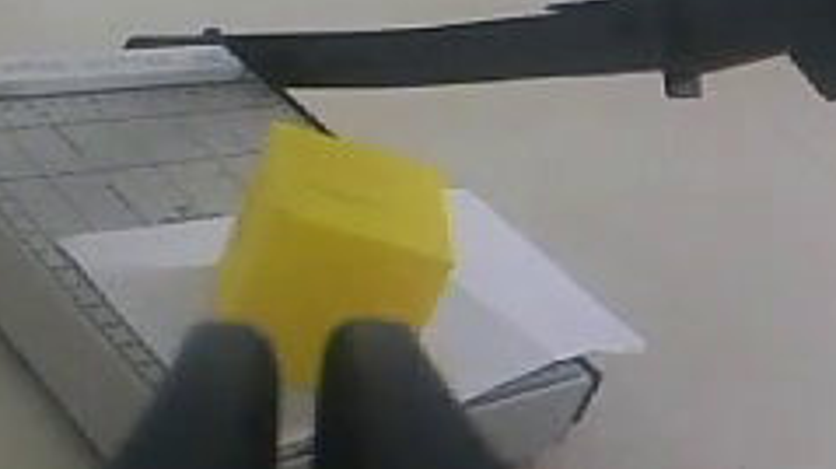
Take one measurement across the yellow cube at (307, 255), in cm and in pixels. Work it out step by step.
Actual span ≈ 6.6 cm
Edge pixels: (237, 229), (434, 302)
Span in pixels = √((434 - 237)² + (302 - 229)²) = 210 px
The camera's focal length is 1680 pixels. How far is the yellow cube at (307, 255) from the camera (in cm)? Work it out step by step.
Depth = focal length × actual span / span in pixels = 1680 × 6.6 / 210 = 52.8 cm
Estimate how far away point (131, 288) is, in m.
0.554
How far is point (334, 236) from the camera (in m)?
0.517
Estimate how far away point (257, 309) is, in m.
0.530
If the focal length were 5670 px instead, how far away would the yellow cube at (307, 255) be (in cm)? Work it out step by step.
Depth = focal length × actual span / span in pixels = 5670 × 6.6 / 210 = 178.2 cm
